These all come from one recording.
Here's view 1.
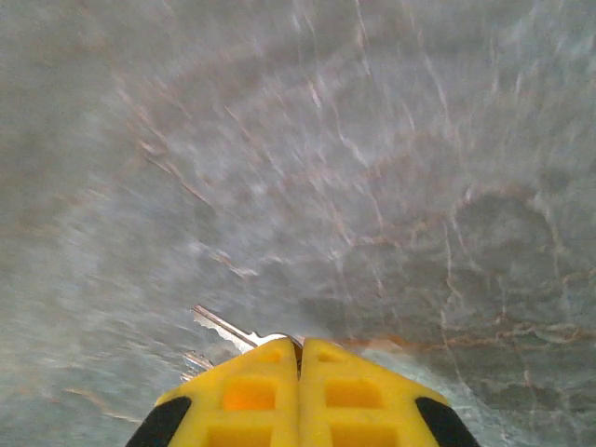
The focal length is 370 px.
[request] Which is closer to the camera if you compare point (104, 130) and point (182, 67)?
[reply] In the comparison between point (104, 130) and point (182, 67), the closer to the camera is point (182, 67).
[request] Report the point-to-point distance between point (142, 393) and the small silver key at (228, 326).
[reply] From point (142, 393) to the small silver key at (228, 326) it is 2.5 inches.
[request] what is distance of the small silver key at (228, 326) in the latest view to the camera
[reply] The small silver key at (228, 326) in the latest view has a depth from the camera of 5.5 inches.
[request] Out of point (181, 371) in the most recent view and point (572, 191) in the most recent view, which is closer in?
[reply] Looking at point (181, 371) in the most recent view and point (572, 191) in the most recent view, the camera sits closer to point (572, 191) in the most recent view.
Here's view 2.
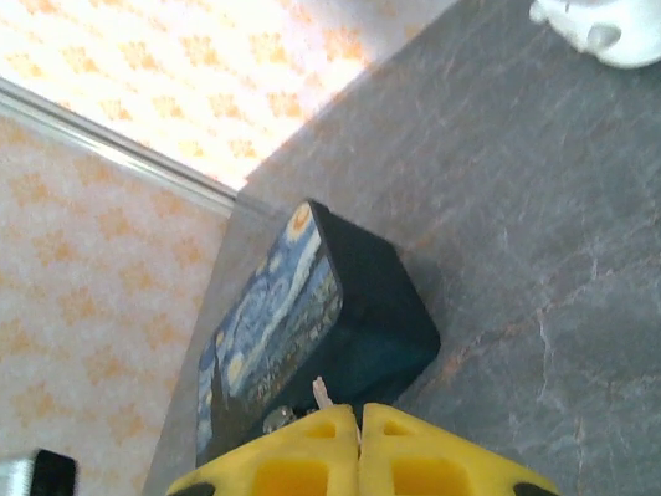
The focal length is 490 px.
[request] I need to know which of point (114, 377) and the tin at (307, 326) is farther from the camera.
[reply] As for point (114, 377) and the tin at (307, 326), the farther away is point (114, 377).
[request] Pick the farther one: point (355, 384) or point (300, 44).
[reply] Out of point (355, 384) and point (300, 44), the one further from the camera is point (300, 44).
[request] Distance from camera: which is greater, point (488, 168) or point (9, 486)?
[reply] Between point (488, 168) and point (9, 486), the one lying at greater depth is point (488, 168).
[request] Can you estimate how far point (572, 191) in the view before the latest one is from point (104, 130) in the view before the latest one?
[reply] The Euclidean distance from point (104, 130) in the view before the latest one to point (572, 191) in the view before the latest one measures 7.4 inches.
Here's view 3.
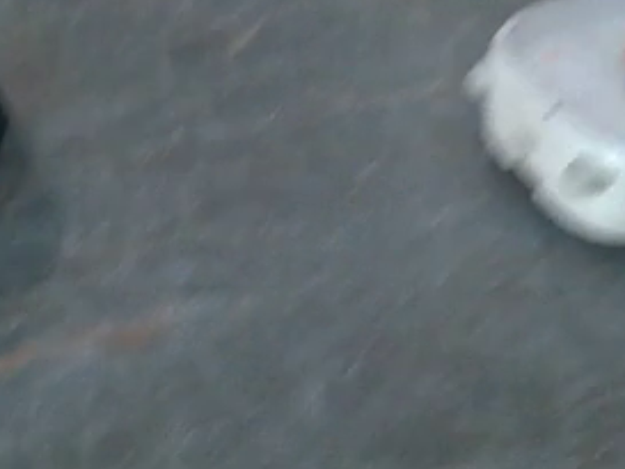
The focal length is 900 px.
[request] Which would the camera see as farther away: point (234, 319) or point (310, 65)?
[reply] Comparing point (234, 319) with point (310, 65), the object at greater depth is point (310, 65).
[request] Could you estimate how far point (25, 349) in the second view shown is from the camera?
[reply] The depth of point (25, 349) in the second view shown is 27.4 inches.
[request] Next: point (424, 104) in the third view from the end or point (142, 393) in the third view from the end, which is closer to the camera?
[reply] Of the two, point (424, 104) in the third view from the end and point (142, 393) in the third view from the end, the one nearest the camera is point (424, 104) in the third view from the end.
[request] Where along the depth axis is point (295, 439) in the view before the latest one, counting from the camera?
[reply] The distance from the camera to point (295, 439) in the view before the latest one is 3.0 inches.
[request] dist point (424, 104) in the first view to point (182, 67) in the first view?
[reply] The distance of point (424, 104) in the first view from point (182, 67) in the first view is about 4.0 inches.
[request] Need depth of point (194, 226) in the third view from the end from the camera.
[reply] Seen from the camera, point (194, 226) in the third view from the end lies at a depth of 5.8 inches.
